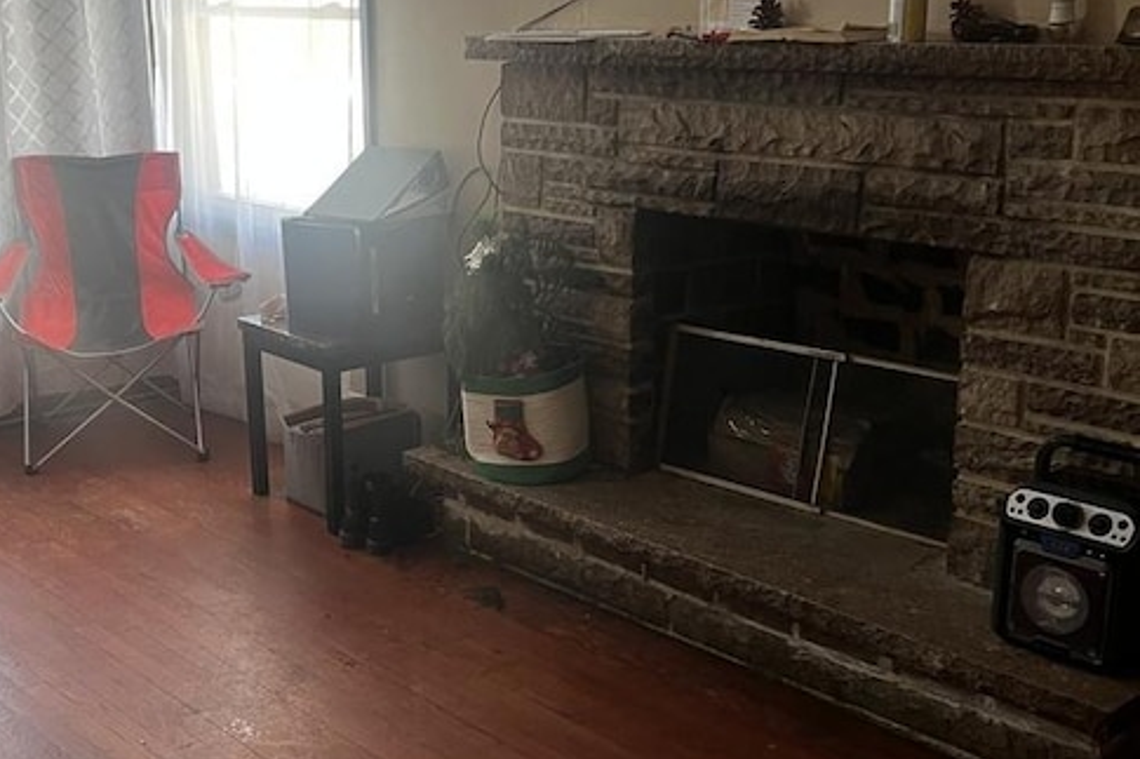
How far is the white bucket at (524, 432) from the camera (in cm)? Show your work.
Edges: (461, 425), (590, 425)
Real size ≈ 32.1 cm
Apparent size = 590 − 461 = 129 px
Focal length ≈ 1530 px
Depth = focal length × real size / apparent size = 1530 × 32.1 / 129 = 380.7 cm
